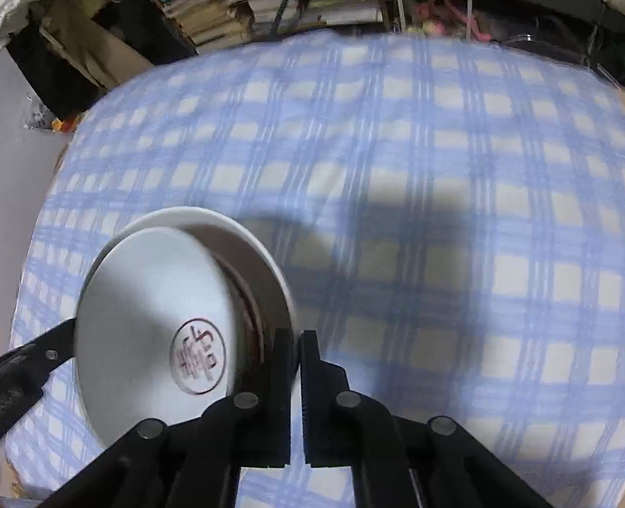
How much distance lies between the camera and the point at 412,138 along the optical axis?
0.236m

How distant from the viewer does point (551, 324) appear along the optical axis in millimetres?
165

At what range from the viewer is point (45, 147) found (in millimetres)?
844

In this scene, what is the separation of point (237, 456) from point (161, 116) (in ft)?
1.309

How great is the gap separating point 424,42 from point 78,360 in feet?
1.379

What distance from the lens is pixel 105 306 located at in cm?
13.9

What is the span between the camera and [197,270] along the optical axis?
0.418 ft

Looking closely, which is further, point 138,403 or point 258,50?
point 258,50

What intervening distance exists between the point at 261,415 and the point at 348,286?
152 millimetres

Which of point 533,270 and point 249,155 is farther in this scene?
point 249,155

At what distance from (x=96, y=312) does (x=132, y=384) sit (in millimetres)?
45

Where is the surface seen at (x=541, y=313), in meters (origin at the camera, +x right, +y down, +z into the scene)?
(0.163, 0.040, 0.171)

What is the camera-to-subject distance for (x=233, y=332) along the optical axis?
104mm

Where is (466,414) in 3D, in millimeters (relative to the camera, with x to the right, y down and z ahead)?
(107, 108, 171)

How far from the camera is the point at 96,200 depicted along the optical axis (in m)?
0.327

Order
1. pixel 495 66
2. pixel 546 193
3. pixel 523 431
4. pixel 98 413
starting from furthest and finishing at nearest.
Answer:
pixel 495 66
pixel 546 193
pixel 523 431
pixel 98 413

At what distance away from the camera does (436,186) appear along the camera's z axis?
0.219 metres
